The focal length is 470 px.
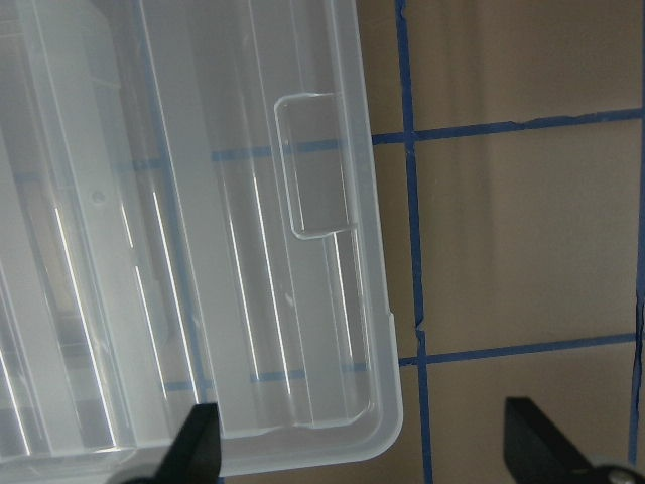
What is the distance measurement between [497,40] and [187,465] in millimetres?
460

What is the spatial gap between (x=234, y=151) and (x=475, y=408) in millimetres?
387

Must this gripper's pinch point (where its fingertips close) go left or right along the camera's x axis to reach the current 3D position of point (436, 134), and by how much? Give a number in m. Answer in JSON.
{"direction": "right", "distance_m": 0.099}

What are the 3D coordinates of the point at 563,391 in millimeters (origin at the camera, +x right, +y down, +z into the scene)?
(271, 170, 530)

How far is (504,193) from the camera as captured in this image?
478 millimetres

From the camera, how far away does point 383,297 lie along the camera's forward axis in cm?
31.0

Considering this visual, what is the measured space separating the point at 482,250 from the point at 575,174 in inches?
4.73

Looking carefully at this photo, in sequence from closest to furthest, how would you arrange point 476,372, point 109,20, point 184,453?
1. point 184,453
2. point 109,20
3. point 476,372

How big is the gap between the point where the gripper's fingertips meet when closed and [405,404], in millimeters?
397

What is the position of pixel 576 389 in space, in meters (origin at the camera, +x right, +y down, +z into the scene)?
(0.286, 0.167, 0.530)

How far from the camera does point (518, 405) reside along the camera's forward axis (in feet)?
0.450

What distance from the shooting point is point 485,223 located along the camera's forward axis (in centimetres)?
48.5

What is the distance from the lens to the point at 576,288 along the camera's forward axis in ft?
1.651

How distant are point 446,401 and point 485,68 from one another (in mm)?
357

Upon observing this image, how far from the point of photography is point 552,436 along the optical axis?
120mm

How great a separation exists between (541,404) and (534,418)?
466 mm

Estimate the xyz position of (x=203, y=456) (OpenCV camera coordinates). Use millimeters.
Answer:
(-33, 58, 126)

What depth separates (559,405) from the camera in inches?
21.00

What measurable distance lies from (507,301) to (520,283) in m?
0.024

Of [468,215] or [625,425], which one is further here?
[625,425]

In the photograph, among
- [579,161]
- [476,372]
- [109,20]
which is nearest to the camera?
[109,20]

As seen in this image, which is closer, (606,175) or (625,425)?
(606,175)

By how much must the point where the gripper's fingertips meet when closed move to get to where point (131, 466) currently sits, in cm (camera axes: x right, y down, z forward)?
(-16.4, 12.0, 21.0)

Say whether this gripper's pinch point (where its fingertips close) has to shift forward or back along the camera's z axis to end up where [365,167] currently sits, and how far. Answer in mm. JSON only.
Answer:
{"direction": "forward", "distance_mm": 134}

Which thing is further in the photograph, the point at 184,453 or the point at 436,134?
the point at 436,134

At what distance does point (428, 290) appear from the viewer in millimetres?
499

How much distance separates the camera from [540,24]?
445 mm
